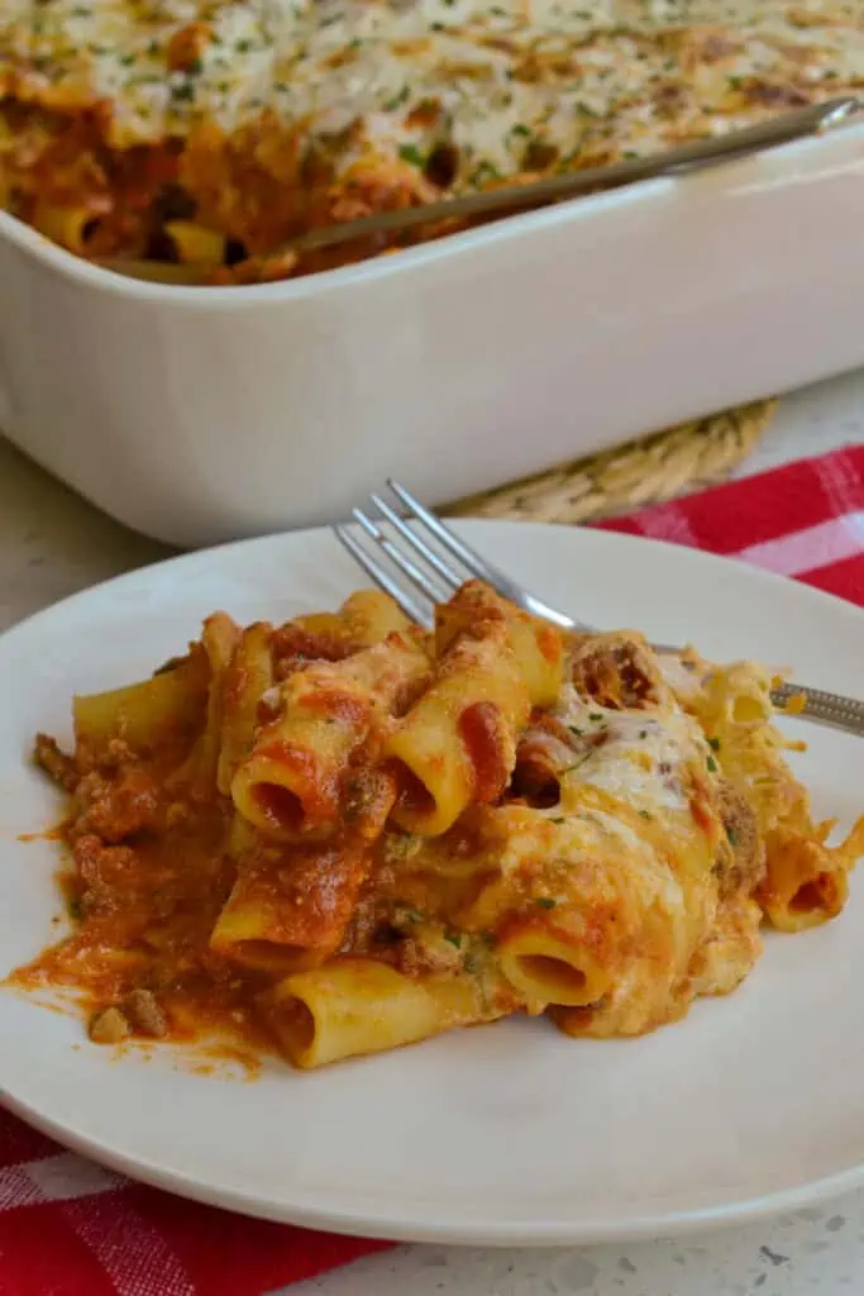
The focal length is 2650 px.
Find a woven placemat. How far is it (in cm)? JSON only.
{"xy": [630, 471], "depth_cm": 75.3}
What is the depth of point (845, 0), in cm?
80.6
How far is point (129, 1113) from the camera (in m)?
0.505
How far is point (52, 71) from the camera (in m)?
0.730
